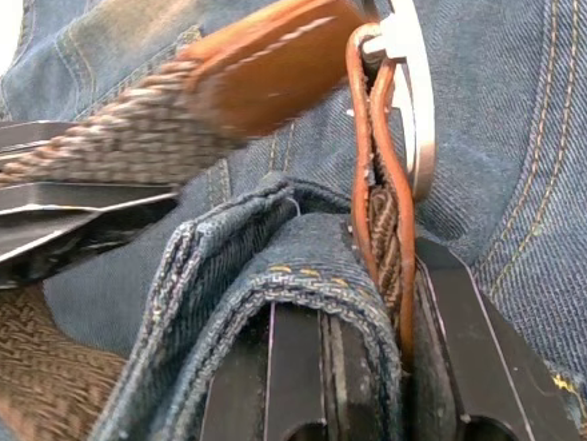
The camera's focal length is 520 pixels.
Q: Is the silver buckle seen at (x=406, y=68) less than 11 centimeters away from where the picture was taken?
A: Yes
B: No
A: A: Yes
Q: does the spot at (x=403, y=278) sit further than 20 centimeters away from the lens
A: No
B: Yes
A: A: No
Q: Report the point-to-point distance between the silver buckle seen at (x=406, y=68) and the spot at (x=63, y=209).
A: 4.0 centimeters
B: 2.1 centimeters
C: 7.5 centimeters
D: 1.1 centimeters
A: C: 7.5 centimeters
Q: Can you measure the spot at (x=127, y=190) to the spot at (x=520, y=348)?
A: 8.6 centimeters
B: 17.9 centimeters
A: A: 8.6 centimeters
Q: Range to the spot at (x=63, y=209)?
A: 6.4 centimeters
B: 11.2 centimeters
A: B: 11.2 centimeters
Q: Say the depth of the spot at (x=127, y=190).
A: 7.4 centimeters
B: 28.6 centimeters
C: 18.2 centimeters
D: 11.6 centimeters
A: D: 11.6 centimeters
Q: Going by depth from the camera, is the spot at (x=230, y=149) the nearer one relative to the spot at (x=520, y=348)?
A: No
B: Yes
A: A: No
